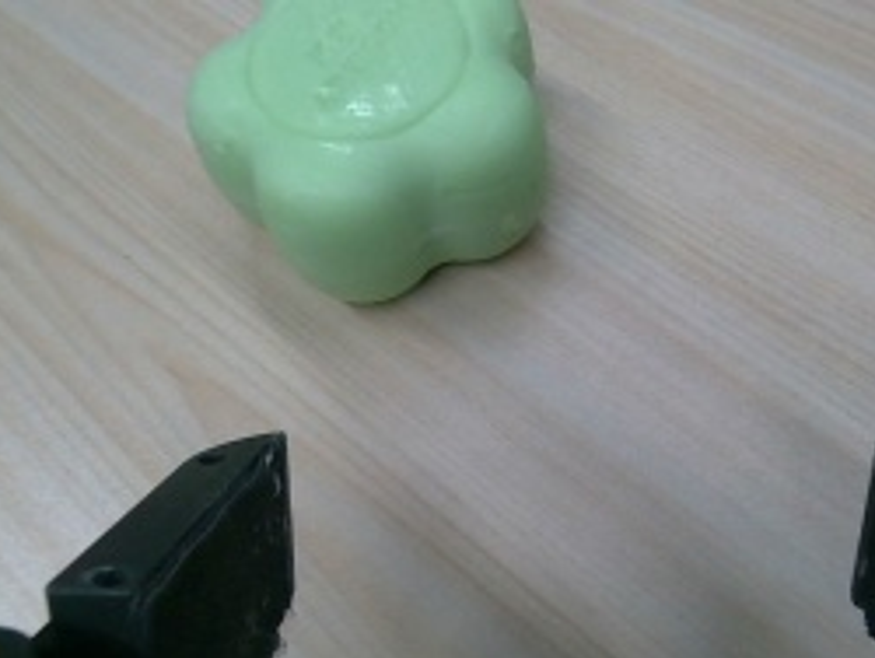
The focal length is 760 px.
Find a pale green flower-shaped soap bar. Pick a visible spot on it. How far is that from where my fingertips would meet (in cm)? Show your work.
Where the fingertips would meet: pixel (559, 463), depth ≈ 11.2 cm
Pale green flower-shaped soap bar: pixel (362, 110), depth ≈ 12.4 cm
Ahead = object depth - fingertip depth = 12.4 - 11.2 = 1.2 cm
Right of the fingertips ≈ -3.1 cm
Down from the fingertips ≈ -5.7 cm
Total distance = √(ahead² + right² + down²) = √(1.2² + (-3.1)² + (-5.7)²) = 6.6 cm
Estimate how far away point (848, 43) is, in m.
0.166
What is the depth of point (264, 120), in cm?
12.6
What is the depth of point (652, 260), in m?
0.151
